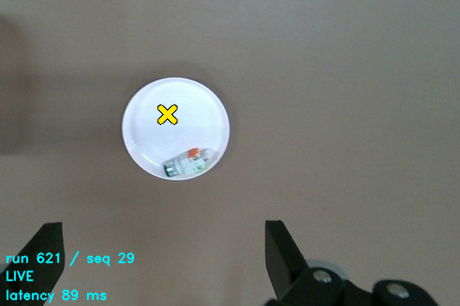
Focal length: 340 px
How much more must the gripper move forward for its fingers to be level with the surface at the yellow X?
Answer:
Counting only the direction the gripper points, the surface at the yellow X is ahead of the jaw tips by 44.2 cm.
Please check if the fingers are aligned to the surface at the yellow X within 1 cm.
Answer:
No
